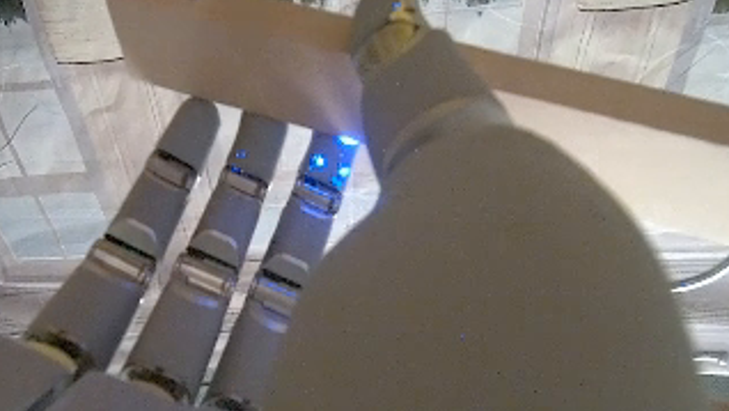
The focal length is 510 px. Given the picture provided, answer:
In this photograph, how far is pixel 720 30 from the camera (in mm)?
631

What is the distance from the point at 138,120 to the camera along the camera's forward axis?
61.8 cm

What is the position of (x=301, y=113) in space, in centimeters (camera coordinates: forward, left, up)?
(14.9, 1.9, 2.4)

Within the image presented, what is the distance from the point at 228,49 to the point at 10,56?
1.919ft

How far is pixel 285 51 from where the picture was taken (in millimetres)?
136

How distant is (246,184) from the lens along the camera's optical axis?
14.3cm

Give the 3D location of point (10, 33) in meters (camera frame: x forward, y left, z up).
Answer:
(0.554, 0.405, 0.183)

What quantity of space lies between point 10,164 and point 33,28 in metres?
0.18

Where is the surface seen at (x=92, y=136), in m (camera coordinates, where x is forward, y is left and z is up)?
(0.623, 0.350, 0.083)

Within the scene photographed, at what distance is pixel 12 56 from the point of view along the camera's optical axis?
1.858ft

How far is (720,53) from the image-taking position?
0.64m

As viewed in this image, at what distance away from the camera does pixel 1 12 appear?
21.34 inches

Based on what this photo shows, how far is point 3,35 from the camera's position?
21.82 inches

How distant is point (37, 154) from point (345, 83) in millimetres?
652

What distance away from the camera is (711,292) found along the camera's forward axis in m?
0.82
